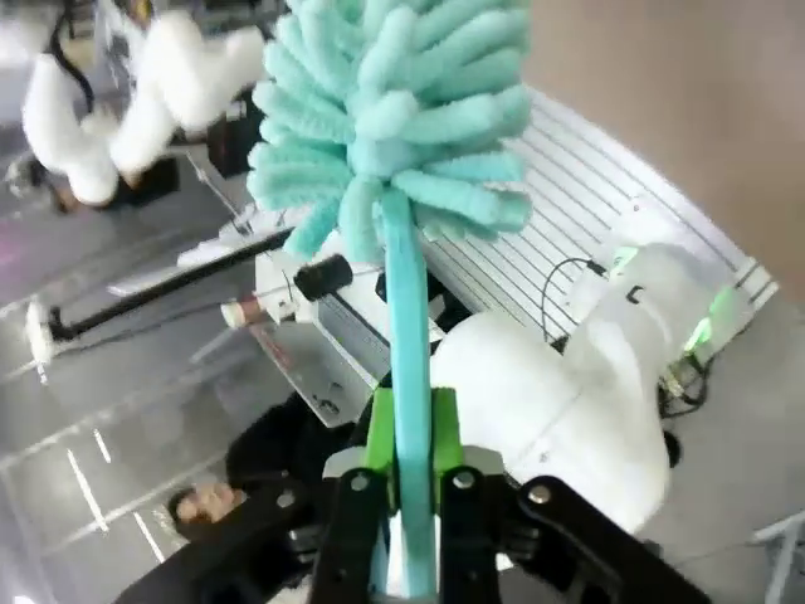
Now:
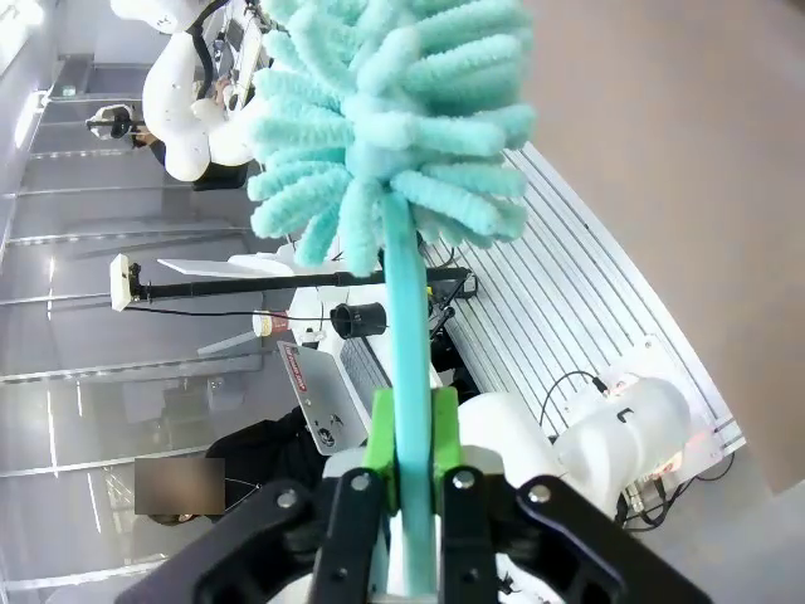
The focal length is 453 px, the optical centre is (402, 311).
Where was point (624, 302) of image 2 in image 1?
[596, 170]
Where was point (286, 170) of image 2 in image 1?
moved
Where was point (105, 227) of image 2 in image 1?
[66, 274]
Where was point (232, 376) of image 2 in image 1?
[235, 371]
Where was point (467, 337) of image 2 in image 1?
[441, 260]
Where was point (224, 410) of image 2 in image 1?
[241, 405]
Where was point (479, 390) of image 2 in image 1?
[469, 310]
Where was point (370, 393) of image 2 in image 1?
[361, 350]
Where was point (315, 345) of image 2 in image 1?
[292, 317]
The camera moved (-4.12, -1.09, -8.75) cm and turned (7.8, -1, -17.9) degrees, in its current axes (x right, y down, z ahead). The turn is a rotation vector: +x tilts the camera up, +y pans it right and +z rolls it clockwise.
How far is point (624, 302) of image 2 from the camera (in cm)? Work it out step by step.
Match in image 1: (596, 170)
Lens distortion: too large to triangulate
Depth by eye ≈ 68.3 cm
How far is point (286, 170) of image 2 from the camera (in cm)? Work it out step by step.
Match in image 1: it moved, so can't triangulate
Depth by eye ≈ 12.5 cm
